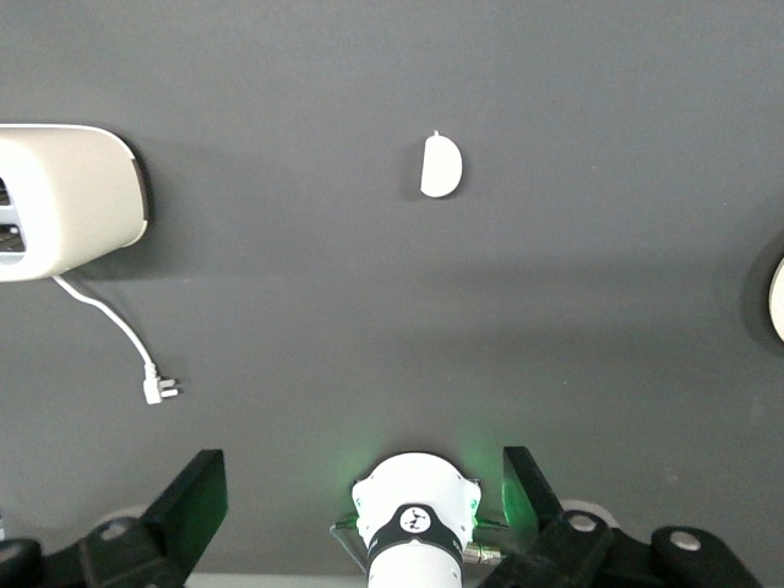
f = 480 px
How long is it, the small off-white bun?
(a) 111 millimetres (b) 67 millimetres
b
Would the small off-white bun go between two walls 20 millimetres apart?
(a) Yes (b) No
b
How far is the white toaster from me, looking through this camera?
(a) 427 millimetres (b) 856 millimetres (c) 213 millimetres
a
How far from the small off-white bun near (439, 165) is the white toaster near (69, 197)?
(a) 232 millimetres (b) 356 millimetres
b
